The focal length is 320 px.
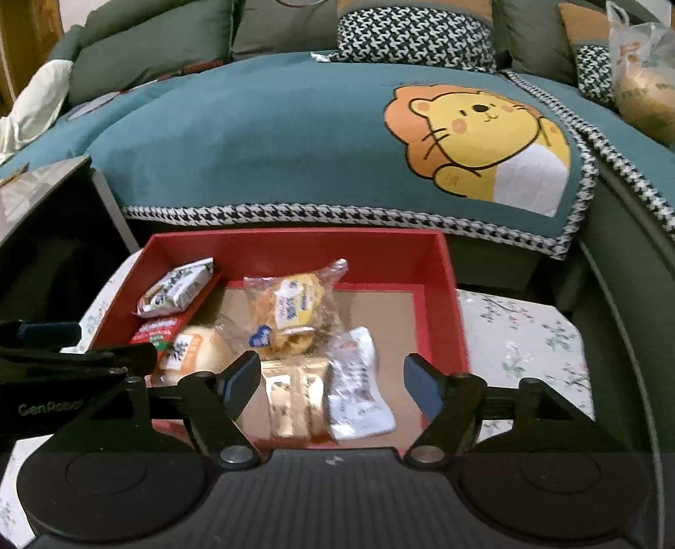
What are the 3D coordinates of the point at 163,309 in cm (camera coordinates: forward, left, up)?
(25.2, 15.2, -3.0)

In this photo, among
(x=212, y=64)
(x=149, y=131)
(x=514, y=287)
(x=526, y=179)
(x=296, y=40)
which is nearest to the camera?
(x=526, y=179)

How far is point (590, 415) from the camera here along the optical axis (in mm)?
204

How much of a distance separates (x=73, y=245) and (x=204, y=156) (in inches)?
12.13

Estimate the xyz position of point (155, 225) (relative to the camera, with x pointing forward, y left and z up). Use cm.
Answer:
(45.0, 28.8, 7.9)

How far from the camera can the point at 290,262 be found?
11.99 inches

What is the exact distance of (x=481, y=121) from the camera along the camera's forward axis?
12.19 inches

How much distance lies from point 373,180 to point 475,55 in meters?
0.44

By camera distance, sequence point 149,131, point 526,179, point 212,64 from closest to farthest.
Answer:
1. point 526,179
2. point 149,131
3. point 212,64

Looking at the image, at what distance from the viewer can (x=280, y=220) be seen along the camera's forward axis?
1.346 ft

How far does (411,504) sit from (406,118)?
14.02 inches

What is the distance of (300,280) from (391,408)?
12.6 centimetres

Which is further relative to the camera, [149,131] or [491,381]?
[149,131]

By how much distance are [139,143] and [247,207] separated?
0.20 m

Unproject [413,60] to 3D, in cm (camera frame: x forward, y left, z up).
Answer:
(53.5, -15.3, 43.4)

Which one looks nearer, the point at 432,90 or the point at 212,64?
the point at 432,90

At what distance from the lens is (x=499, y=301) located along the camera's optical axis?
0.30 m

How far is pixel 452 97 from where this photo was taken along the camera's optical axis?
32.7cm

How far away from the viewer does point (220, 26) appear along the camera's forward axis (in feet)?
2.57

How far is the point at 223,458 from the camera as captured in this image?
0.174 ft

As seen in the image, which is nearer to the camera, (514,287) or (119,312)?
(119,312)

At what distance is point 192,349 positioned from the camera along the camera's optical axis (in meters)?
0.23

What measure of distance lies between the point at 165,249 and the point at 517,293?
52.2 cm
